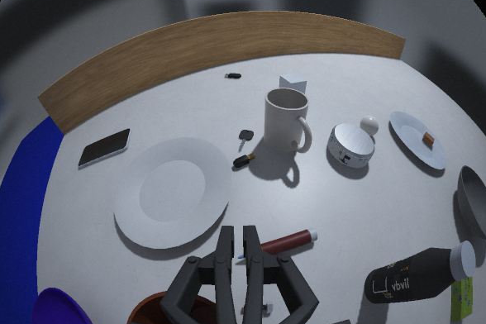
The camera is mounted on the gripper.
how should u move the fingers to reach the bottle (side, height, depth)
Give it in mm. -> 155 millimeters right; 24 millimeters down; 48 millimeters back
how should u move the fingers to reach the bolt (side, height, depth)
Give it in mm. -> 32 millimeters right; 107 millimeters down; 1 millimeter forward
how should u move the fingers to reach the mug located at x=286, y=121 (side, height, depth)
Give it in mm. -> 69 millimeters right; 67 millimeters up; 159 millimeters forward
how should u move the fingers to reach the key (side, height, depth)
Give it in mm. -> 13 millimeters right; 31 millimeters up; 227 millimeters forward
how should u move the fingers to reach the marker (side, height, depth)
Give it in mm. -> 59 millimeters right; 60 millimeters down; 57 millimeters forward
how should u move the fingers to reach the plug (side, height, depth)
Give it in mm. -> 9 millimeters right; 4 millimeters up; 171 millimeters forward
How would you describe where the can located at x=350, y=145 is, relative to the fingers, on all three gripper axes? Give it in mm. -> 182 millimeters right; 38 millimeters up; 158 millimeters forward
